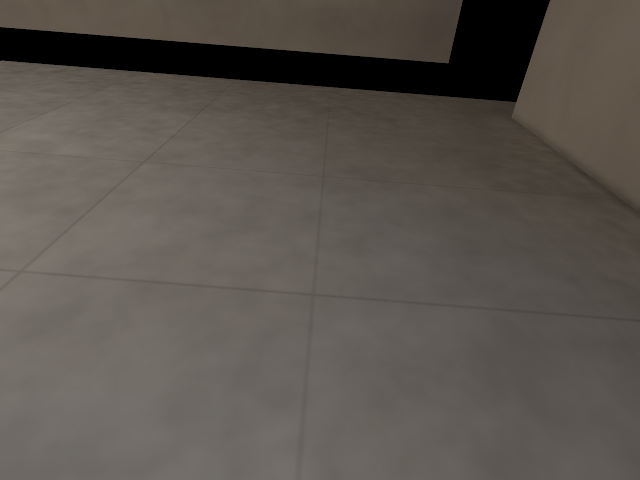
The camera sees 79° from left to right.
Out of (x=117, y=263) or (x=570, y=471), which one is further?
(x=117, y=263)

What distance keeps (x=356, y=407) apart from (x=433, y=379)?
14.4cm

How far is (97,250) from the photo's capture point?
0.875 meters

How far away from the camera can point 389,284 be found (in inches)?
33.25

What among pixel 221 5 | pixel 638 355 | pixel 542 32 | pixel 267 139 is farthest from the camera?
pixel 221 5

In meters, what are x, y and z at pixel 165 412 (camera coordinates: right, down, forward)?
(-0.222, 0.248, 0.563)

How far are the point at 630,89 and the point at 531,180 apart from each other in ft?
1.365

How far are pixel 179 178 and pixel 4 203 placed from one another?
0.443m

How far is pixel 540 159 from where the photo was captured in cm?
159.5

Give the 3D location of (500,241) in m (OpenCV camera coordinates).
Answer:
(0.475, 0.004, 1.028)

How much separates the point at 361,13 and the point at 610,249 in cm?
329.3

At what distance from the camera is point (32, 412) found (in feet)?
1.802

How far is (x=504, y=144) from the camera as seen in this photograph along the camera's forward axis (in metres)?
1.730

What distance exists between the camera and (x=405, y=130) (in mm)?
1806

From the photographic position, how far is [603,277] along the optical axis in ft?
3.024

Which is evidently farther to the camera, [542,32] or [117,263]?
[542,32]

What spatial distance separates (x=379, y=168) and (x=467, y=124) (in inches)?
33.16

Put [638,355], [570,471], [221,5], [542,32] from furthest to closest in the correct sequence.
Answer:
[221,5]
[542,32]
[638,355]
[570,471]

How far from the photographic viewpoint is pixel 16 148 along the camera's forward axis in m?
1.324

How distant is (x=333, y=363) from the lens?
0.657 m

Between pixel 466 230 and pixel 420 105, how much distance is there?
55.02 inches

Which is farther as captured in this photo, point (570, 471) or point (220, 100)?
point (220, 100)

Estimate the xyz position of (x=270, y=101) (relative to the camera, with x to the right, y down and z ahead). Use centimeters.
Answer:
(-26.3, -73.7, 208.0)
